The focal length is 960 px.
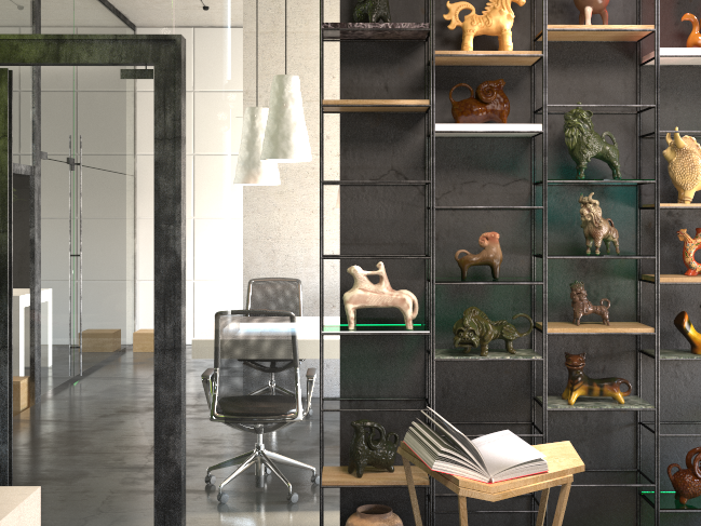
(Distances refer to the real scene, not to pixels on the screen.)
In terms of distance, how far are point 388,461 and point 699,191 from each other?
6.31ft

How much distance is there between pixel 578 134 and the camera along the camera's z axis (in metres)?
4.24

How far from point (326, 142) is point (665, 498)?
228 centimetres

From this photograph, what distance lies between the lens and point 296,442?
459cm

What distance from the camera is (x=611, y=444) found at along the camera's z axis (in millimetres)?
4529

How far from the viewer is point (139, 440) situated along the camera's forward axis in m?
4.62

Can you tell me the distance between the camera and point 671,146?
14.1 ft

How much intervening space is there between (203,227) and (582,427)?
2025 millimetres

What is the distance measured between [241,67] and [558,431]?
2.28 meters

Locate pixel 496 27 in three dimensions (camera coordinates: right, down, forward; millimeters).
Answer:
(658, -1062, 4258)

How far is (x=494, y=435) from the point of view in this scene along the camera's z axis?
4.07m

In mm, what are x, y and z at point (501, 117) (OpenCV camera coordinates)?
(680, -656, 4260)

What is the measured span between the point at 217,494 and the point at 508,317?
5.30 feet

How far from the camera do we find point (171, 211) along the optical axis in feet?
14.9

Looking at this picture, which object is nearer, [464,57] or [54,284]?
[464,57]

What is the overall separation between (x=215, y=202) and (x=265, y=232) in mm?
277

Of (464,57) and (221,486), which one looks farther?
(221,486)

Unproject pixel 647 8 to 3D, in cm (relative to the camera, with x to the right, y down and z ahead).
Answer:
(140, -120, 443)

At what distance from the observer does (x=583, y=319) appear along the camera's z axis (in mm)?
4501

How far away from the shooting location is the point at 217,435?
15.1 feet
